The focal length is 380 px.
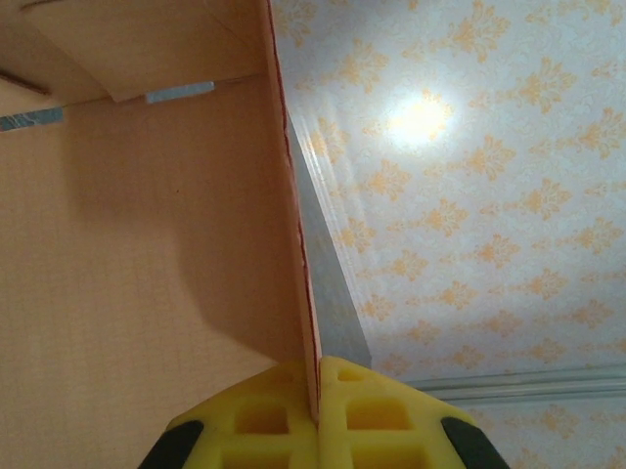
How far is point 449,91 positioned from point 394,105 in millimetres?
61

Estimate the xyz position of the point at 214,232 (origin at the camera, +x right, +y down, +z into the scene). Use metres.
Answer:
(-0.029, 0.000, 0.107)

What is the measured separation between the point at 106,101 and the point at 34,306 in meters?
0.062

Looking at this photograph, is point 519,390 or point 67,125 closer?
point 67,125

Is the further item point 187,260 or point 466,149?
point 466,149

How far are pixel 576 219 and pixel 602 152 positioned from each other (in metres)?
0.090

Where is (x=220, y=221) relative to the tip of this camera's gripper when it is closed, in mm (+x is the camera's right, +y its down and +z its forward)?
(-27, -38, 14)

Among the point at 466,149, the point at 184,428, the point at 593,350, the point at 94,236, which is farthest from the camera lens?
the point at 593,350

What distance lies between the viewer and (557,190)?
47.1cm

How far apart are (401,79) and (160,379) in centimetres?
40.7

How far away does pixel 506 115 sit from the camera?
0.432 metres

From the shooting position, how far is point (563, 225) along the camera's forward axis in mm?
496

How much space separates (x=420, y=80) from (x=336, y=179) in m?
0.154

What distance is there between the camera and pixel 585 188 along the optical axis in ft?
1.526

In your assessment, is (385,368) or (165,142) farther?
(385,368)

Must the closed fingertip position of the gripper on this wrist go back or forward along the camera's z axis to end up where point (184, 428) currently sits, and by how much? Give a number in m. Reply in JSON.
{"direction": "back", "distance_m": 0.032}

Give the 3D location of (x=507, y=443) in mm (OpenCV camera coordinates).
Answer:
(296, 329, 588)

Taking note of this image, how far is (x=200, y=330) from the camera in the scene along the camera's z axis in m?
0.107

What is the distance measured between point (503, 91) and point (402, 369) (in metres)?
0.490

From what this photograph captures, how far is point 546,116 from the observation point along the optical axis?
427 mm

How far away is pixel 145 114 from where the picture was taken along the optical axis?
10.8cm

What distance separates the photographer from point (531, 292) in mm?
561

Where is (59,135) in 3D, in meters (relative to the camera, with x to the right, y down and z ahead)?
(-0.073, -0.027, 0.107)

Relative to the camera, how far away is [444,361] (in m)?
0.664

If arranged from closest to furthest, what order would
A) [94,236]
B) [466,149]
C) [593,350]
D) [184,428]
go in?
[184,428] → [94,236] → [466,149] → [593,350]

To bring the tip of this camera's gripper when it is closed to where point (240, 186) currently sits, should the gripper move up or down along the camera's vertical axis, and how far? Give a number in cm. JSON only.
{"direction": "up", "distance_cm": 4.8}

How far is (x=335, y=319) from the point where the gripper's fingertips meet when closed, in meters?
0.404
